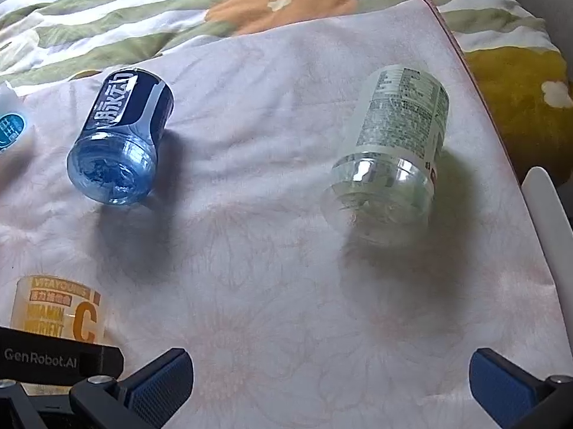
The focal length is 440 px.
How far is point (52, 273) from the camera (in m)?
0.268
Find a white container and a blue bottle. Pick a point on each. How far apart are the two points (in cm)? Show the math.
White container: pixel (379, 199), depth ≈ 24.1 cm
Blue bottle: pixel (113, 157), depth ≈ 25.5 cm
Gap in the image plane ≈ 16.9 cm
Depth gap = 25.5 - 24.1 = 1.4 cm
Straight-line distance = sqrt(gap in the image plane^2 + depth gap^2) = sqrt(16.9^2 + 1.4^2) = 17.0 cm
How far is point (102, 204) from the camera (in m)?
0.295
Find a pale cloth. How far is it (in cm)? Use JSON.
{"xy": [329, 350], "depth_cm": 23.7}
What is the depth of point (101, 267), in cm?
26.9
